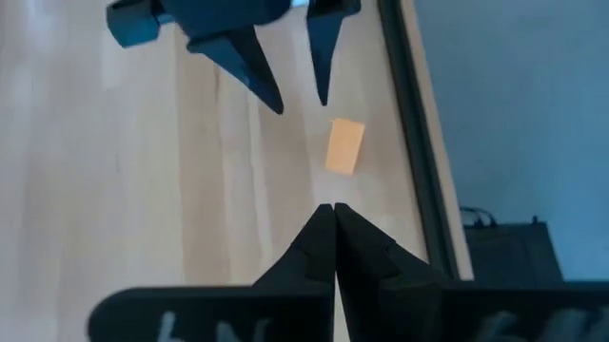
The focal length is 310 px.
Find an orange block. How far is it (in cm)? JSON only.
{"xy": [344, 147], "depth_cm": 31.9}
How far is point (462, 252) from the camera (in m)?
0.28
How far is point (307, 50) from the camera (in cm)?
34.6
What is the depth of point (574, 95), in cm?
106.9
